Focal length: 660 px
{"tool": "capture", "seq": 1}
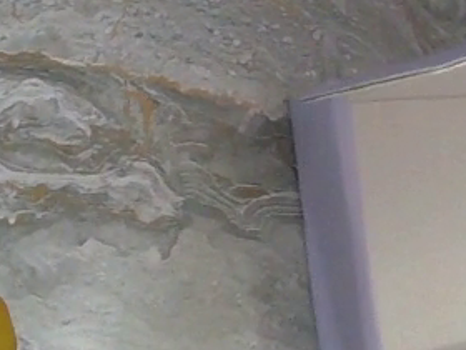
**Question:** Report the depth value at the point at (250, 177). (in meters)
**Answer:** 0.270

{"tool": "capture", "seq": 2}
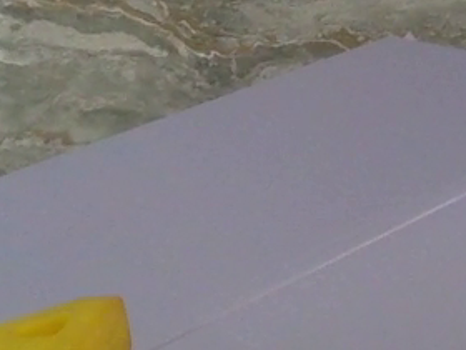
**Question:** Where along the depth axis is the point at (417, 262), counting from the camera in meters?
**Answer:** 0.132

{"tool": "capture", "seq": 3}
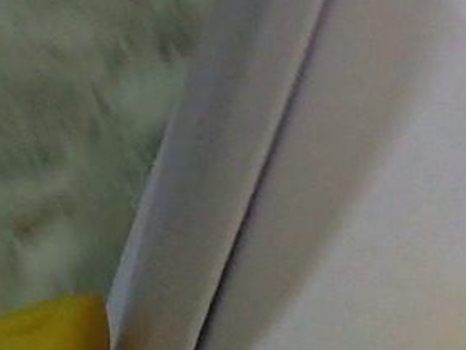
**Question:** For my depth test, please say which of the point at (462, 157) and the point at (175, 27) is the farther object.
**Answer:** point at (175, 27)

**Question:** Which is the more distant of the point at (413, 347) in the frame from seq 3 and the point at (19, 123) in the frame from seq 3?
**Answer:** point at (19, 123) in the frame from seq 3

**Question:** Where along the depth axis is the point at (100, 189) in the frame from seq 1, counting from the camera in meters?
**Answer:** 0.247

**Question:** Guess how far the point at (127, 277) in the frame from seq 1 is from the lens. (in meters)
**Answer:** 0.248

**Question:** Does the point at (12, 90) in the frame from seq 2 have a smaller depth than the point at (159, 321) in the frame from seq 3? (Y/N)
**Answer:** N.

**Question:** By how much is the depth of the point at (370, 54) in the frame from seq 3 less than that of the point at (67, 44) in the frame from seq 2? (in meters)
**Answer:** 0.244

